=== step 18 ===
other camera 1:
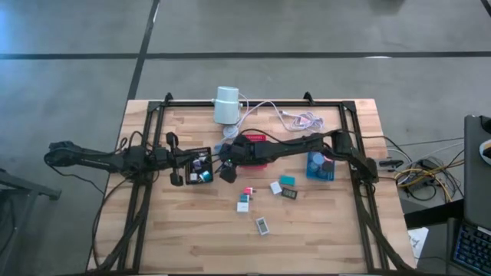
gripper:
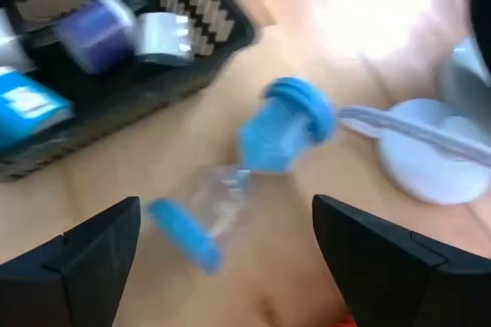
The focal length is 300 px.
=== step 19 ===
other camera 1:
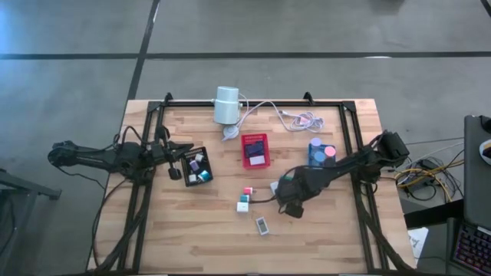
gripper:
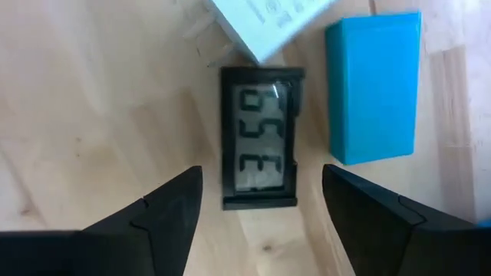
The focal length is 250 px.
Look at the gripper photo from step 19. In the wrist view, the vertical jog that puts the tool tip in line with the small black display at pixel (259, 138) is 16 mm up.
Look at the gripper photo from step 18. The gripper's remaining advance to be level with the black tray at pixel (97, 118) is 32 mm.
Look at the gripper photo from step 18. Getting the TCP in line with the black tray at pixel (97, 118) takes 58 mm left and 27 mm up.
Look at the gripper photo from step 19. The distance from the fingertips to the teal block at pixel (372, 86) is 59 mm.
